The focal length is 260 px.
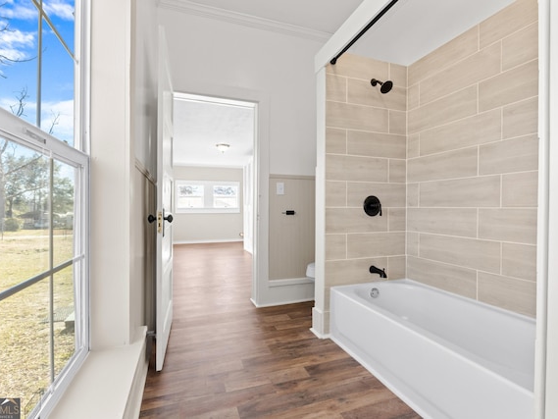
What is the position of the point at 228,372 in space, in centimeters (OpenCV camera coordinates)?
(-30, 96, 150)

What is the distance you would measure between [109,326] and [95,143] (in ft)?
2.41

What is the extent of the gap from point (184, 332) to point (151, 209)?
984mm

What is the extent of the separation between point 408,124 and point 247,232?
15.3ft

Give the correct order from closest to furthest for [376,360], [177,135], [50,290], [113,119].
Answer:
[50,290] < [113,119] < [376,360] < [177,135]

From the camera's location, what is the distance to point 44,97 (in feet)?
2.30

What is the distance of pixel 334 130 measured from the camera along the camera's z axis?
1.99m

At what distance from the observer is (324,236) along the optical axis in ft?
6.53

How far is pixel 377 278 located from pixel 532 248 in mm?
966

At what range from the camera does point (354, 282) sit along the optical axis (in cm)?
207

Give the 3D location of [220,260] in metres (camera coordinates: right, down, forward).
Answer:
(-1.12, 0.97, 4.82)

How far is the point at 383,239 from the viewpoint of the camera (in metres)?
2.18

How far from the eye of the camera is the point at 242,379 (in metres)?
1.44

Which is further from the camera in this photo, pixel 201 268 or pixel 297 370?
pixel 201 268

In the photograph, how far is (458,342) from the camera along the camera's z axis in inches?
67.2

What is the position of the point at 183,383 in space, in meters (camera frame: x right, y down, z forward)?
(-0.53, 0.96, 1.40)

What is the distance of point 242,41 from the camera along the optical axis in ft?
8.13

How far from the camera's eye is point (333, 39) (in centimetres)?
184

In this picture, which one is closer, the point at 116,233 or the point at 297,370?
the point at 116,233

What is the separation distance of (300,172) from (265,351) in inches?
66.9

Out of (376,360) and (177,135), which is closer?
(376,360)

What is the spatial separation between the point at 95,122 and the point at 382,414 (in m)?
1.80

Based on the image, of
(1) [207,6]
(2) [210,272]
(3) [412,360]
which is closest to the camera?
(3) [412,360]
